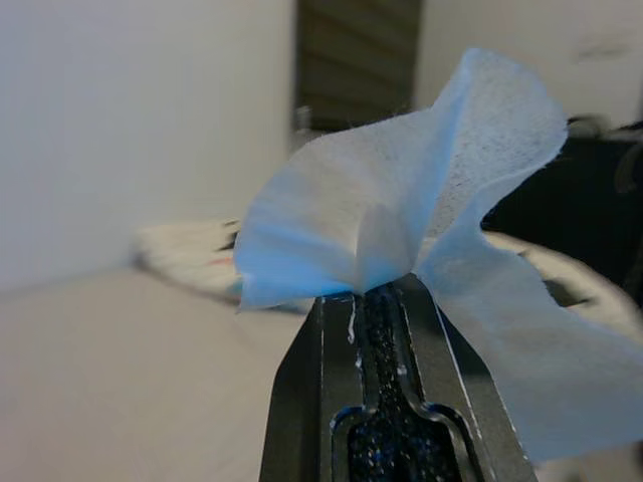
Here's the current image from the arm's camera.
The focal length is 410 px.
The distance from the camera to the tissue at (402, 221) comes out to 0.086 meters.
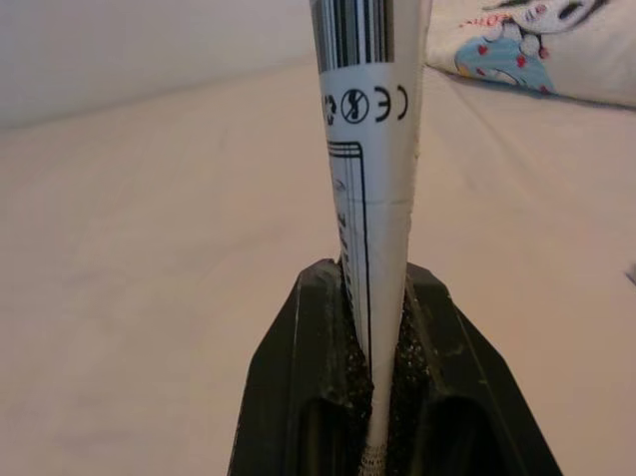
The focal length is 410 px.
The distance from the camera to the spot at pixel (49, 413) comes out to 0.265 meters.
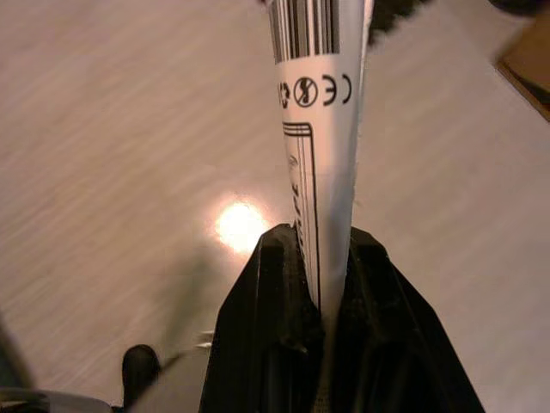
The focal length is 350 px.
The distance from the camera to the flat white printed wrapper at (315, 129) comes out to 0.060 meters.
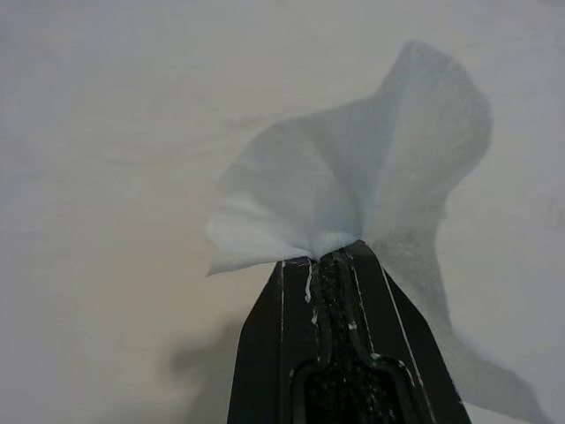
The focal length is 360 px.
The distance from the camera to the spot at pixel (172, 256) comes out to 0.202 meters.
